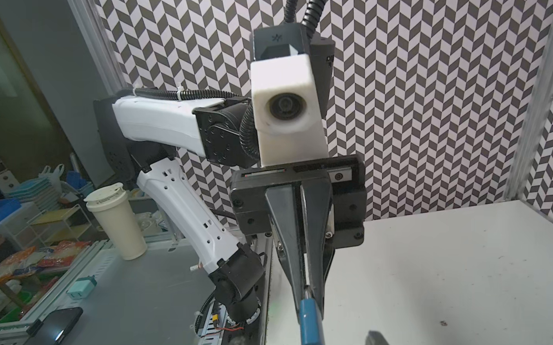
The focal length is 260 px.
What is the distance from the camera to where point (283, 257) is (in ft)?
0.606

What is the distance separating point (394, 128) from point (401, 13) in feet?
0.790

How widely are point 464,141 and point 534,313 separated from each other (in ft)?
1.432

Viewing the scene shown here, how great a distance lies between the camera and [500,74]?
628 millimetres

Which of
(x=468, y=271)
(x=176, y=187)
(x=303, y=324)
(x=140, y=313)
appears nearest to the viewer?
(x=303, y=324)

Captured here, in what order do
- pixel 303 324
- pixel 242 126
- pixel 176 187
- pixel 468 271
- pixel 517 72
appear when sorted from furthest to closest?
pixel 517 72
pixel 468 271
pixel 176 187
pixel 242 126
pixel 303 324

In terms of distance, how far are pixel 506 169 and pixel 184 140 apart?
86.9 cm

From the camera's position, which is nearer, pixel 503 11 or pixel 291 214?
pixel 291 214

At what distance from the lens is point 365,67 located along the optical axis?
641 millimetres

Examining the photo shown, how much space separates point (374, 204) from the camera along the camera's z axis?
77.8 cm

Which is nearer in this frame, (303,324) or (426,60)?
(303,324)

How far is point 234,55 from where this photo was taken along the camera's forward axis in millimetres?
653

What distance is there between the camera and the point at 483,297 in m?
0.440

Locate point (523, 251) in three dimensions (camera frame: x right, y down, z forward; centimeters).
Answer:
(54.8, 16.1, 51.7)

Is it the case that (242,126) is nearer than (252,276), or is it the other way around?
(242,126)

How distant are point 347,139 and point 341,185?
535 millimetres

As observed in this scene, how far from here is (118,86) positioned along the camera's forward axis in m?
0.672

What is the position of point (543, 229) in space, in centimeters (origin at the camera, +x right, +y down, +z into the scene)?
(64.5, 12.4, 56.3)

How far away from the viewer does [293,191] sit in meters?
0.174

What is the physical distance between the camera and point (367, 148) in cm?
71.5

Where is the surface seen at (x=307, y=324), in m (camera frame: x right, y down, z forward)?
(0.014, 0.065, 0.112)

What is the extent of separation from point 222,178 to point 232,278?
0.356 metres

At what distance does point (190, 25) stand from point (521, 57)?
77.2 centimetres
